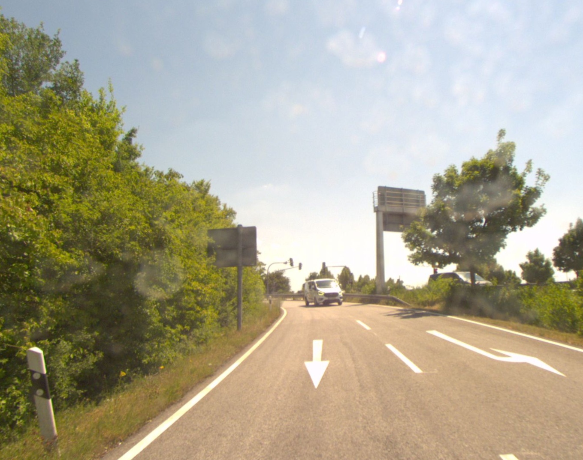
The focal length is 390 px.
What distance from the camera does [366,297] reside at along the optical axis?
28568mm

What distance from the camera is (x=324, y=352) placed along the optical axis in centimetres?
894

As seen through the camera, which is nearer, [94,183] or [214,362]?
[94,183]

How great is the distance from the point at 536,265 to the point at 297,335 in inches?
2264

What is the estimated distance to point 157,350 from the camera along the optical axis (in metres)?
7.47

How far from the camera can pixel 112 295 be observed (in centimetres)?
633

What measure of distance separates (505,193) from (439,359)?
1176cm

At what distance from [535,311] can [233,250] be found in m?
10.9

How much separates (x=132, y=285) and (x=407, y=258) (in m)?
15.5

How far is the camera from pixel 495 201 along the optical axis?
1623 centimetres

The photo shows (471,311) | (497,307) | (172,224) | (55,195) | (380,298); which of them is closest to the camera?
(55,195)

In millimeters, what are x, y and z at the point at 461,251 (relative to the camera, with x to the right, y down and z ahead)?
(7817, 1025, 17594)

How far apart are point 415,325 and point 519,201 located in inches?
288

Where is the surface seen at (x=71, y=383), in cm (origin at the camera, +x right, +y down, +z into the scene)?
(-300, 211, 523)

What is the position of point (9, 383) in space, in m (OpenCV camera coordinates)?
(-3.69, 2.03, 5.05)

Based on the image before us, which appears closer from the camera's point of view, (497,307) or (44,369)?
(44,369)

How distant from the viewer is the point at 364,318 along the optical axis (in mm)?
16911

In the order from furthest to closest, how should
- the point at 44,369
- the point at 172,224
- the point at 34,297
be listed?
1. the point at 172,224
2. the point at 34,297
3. the point at 44,369

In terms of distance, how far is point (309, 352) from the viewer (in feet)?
30.4

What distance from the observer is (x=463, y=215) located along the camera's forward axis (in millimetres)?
18754

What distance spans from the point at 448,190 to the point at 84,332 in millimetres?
16310

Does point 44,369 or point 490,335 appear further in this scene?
point 490,335

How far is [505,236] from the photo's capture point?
52.7 ft
